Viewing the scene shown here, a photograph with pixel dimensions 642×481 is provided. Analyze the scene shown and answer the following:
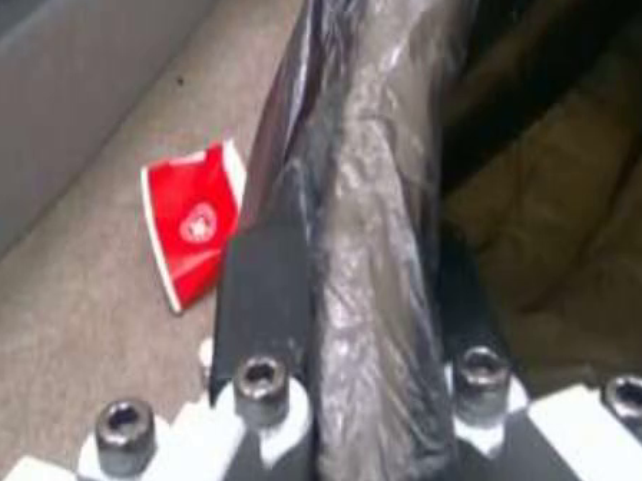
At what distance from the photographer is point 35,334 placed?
592 millimetres

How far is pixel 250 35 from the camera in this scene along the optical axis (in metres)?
0.972

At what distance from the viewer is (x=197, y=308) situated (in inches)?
24.94

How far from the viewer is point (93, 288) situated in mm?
634

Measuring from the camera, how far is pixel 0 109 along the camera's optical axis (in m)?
0.584

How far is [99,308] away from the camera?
619 millimetres

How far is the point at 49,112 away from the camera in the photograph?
65.0 cm

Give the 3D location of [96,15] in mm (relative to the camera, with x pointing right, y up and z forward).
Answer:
(-228, 172, 689)

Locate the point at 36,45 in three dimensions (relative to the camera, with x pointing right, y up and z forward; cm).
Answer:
(-25.7, 13.2, 60.7)

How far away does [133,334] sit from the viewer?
1.978ft

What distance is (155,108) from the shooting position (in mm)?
829
